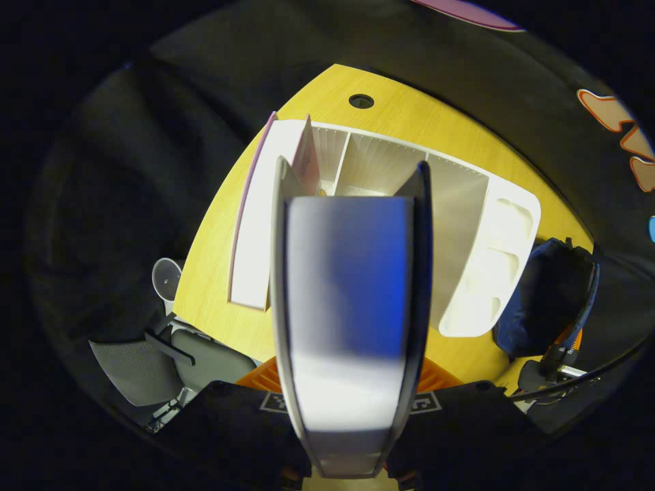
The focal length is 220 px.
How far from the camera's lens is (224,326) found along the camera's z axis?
38.4 centimetres

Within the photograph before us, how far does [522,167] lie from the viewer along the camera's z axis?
349 millimetres

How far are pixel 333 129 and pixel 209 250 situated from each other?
330 millimetres

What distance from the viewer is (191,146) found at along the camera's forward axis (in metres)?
0.495

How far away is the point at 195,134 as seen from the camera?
470 mm

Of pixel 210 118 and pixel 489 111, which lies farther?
pixel 210 118

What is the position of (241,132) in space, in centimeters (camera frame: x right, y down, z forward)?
(-29.3, -41.7, 58.8)

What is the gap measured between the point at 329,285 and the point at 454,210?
0.290m

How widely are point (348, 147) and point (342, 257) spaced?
23.1cm

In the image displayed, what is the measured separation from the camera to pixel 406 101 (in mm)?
352

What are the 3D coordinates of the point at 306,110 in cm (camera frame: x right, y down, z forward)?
(-5.1, -30.5, 35.8)

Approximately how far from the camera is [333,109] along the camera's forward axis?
35.7 cm

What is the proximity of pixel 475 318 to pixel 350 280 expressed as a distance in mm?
274

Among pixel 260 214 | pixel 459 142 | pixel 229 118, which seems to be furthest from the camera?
pixel 229 118

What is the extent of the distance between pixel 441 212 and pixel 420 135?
19.4 cm

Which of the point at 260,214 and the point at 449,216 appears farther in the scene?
the point at 449,216

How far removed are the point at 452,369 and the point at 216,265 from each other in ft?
1.920

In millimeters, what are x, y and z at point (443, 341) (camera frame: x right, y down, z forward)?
(243, 236, 377)

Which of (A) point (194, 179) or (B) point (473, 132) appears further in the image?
(A) point (194, 179)

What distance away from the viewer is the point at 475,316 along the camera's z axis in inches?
9.05

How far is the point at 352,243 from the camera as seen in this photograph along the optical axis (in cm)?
6.2

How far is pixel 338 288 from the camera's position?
0.204 ft

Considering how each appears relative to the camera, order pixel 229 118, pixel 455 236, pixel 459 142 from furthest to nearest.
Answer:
pixel 229 118
pixel 459 142
pixel 455 236
